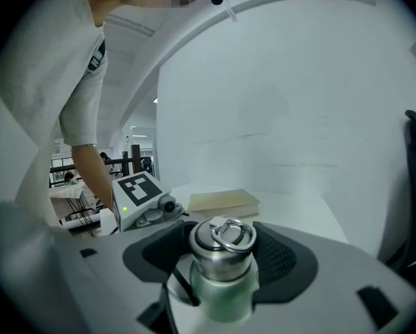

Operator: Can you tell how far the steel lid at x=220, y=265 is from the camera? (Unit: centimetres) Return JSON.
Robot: {"value_cm": 6.4}
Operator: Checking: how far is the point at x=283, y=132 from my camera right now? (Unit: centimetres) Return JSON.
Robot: {"value_cm": 42.6}
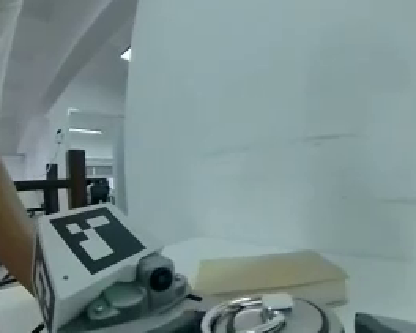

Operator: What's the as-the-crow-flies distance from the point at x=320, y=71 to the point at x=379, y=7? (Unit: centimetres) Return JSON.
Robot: {"value_cm": 23.2}
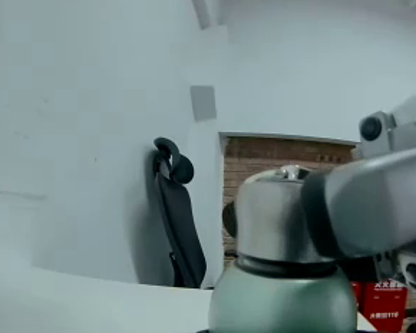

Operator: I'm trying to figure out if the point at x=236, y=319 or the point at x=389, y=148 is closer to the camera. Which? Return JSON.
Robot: {"value": "point at x=236, y=319"}
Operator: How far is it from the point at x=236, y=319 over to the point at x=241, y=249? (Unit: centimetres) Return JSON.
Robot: {"value_cm": 2.6}
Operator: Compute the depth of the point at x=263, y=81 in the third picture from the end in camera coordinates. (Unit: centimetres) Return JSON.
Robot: {"value_cm": 44.5}
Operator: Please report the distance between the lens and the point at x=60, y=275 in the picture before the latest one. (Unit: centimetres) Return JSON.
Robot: {"value_cm": 12.1}
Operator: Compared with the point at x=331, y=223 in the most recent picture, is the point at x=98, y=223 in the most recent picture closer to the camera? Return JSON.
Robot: {"value": false}
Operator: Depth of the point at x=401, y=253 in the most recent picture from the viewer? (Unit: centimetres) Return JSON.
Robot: {"value_cm": 10.0}
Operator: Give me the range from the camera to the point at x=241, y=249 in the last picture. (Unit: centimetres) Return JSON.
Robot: {"value_cm": 7.6}
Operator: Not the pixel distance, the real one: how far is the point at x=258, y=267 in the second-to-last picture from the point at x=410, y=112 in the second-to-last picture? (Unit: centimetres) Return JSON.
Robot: {"value_cm": 46.2}
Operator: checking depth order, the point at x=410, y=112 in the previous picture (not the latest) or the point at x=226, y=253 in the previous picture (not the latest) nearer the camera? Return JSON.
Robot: {"value": "point at x=410, y=112 in the previous picture (not the latest)"}
